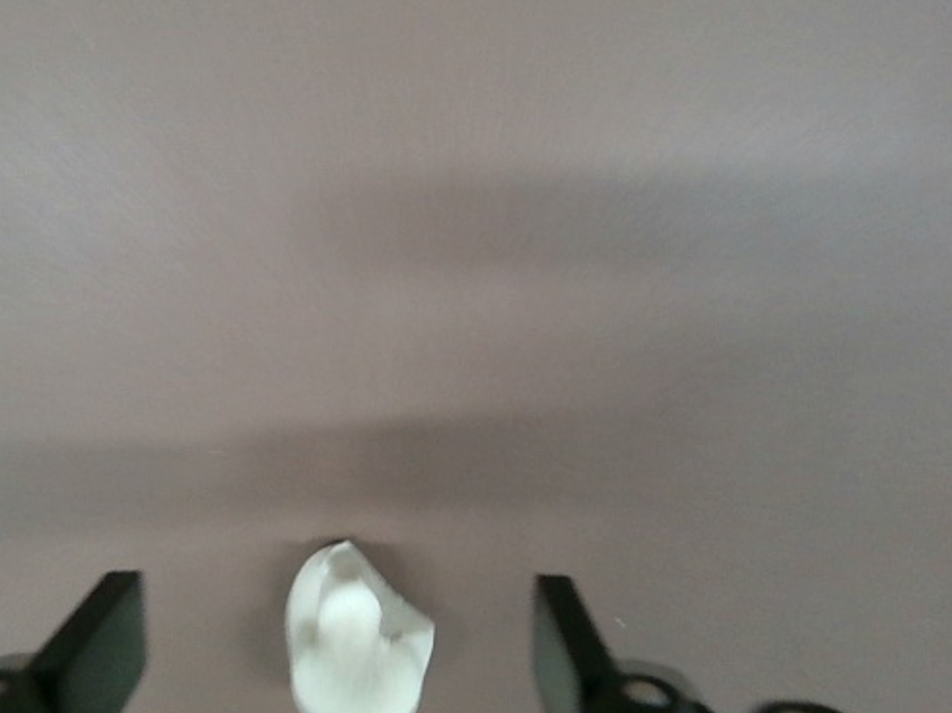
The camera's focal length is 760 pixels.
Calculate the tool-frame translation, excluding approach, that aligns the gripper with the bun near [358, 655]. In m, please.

right by 0.002m; down by 0.043m

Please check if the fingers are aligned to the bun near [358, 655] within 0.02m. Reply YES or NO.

NO

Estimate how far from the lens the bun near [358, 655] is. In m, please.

0.236m

